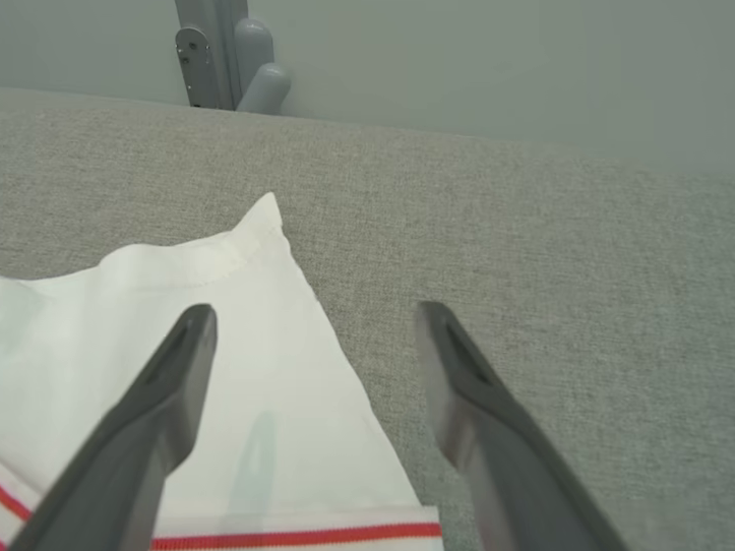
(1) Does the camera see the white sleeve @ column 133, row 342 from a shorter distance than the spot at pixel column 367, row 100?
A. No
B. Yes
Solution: B
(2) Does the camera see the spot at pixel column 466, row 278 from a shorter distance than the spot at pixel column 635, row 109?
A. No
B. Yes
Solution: B
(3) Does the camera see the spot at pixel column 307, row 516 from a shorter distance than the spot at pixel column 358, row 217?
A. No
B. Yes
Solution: B
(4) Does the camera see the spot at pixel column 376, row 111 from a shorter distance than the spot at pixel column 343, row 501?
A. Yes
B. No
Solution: B
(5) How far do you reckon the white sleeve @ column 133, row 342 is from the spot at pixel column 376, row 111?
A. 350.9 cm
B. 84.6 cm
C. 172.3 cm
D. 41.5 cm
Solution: D
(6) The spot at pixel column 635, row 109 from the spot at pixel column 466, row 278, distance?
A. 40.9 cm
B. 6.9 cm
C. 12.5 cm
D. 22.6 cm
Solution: A
